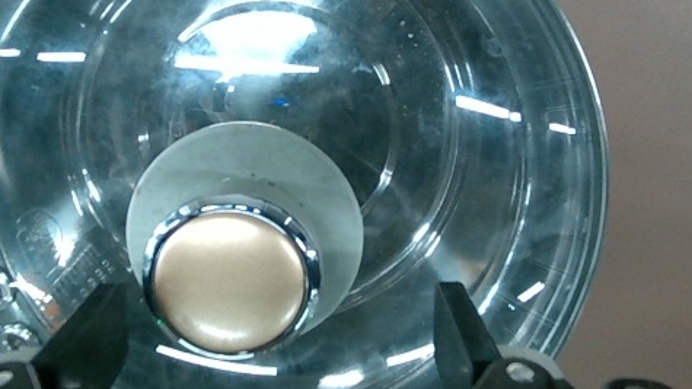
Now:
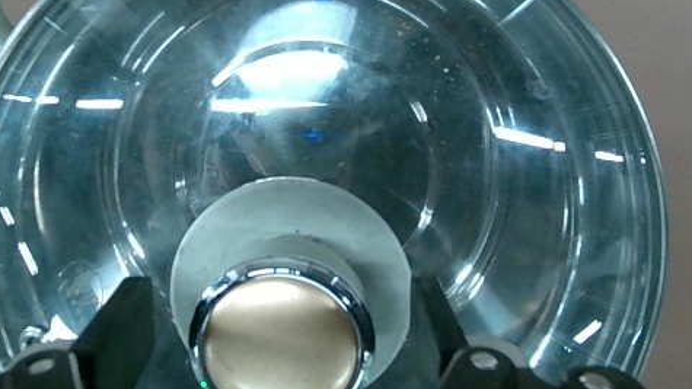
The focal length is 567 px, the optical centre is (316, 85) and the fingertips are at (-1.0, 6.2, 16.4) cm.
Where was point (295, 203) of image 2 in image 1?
[251, 146]
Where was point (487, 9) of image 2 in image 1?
out of view
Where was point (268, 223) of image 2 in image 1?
[224, 166]
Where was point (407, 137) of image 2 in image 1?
[369, 99]
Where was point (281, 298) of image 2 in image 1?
[233, 234]
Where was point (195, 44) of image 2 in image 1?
out of view
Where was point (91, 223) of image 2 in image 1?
[50, 168]
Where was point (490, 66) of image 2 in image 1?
[453, 33]
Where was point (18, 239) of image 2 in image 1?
out of view
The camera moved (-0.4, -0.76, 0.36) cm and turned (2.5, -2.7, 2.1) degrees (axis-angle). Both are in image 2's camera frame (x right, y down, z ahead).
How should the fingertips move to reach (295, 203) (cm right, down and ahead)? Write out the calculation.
In image 1: (251, 146)
Lens distortion: small
With the camera's turn undone = (251, 146) rotated by (-2.5, 2.7, -2.1) degrees = (280, 173)
Disparity in y = 173 − 203 = -30 px
Pixels from centre = 173 − 85 = 88 px
Depth = (focal length × move down − pixels from centre × move ahead) / disparity = (567 × (-0.76) − 88 × 0.36) / (-30) = (-430.92 − 31.68) / (-30) = -462.6 / (-30) = 15.4 cm
Right of the camera = (x − centre x) × depth / focal length = (295 − 316) × 15.4 / 567 = -0.6 cm
Down from the camera = (y − centre y) × depth / focal length = (203 − 85) × 15.4 / 567 = 3.2 cm
From the fingertips = (right, down, depth) − fingertips = (-0.6, 3.2, 15.4) − (-1.0, 6.2, 16.4) = (0.4, -3.0, -1.0) cm
Between the fingers? no
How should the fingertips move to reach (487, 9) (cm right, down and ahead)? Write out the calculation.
In image 1: out of view, so can't triangulate
Depth ≈ 20.4 cm
Right of the camera = (x − centre x) × depth / focal length = (487 − 316) × 20.4 / 567 = 6.2 cm
Down from the camera = (y − centre y) × depth / focal length = (9 − 85) × 20.4 / 567 = -2.7 cm
From the fingertips = (right, down, depth) − fingertips = (6.2, -2.7, 20.4) − (-1.0, 6.2, 16.4) = (7.2, -8.9, 4.0) cm
Between the fingers? no
